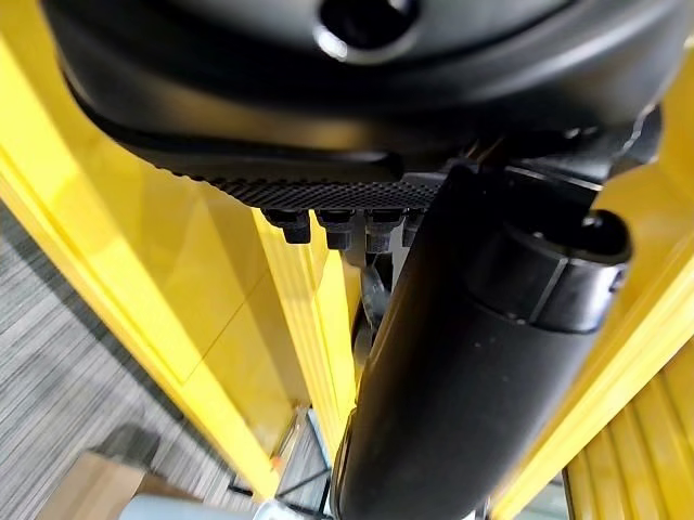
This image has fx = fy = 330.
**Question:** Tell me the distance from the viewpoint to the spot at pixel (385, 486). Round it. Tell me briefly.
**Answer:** Looks like 10 centimeters.

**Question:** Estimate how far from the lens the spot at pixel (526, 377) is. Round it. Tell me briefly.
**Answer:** 8 centimeters.

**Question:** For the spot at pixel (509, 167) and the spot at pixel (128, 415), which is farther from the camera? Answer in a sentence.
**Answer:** The spot at pixel (128, 415) is deeper.

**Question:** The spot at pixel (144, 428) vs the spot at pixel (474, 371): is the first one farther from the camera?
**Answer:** yes

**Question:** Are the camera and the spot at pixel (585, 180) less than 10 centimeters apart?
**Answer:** yes

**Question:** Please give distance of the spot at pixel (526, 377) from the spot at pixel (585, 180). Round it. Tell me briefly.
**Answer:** Straight line: 5 centimeters.

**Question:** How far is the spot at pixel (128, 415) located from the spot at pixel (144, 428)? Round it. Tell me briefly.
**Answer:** Looks like 7 centimeters.

